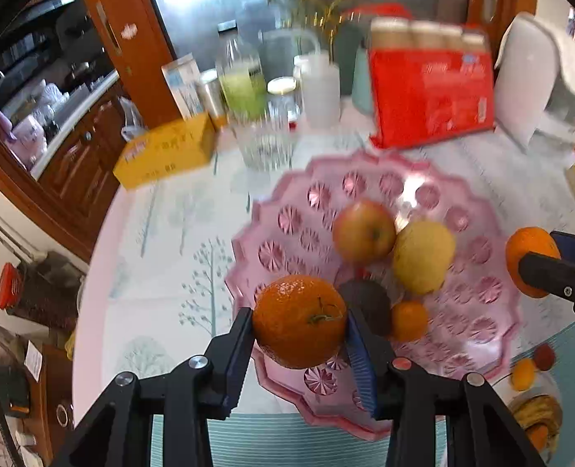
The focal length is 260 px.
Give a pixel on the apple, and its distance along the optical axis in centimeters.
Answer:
[364, 231], 22.2 centimeters

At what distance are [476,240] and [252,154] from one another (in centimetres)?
30.5

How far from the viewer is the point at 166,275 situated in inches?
11.81

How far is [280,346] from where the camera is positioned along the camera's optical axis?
0.326 feet

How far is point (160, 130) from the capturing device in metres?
0.413

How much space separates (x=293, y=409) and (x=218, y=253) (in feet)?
0.649

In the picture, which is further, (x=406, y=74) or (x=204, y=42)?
(x=204, y=42)

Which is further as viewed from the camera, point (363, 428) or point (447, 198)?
point (447, 198)

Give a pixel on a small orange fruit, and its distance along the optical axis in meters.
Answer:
[410,320], 0.193 meters

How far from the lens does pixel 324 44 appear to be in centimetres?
39.3

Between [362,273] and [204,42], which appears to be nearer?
[362,273]

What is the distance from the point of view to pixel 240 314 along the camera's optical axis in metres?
0.107

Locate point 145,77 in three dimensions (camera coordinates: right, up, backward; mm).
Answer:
(-296, 329, -398)

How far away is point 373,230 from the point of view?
0.736 ft

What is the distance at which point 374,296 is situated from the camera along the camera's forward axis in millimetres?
196

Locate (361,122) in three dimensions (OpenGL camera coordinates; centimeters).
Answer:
(12.8, 19.9, -41.0)

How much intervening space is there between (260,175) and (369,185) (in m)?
0.162

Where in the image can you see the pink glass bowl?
(298, 202)

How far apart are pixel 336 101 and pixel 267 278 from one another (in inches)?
12.67

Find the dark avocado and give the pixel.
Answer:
(366, 305)

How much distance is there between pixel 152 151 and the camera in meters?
0.377
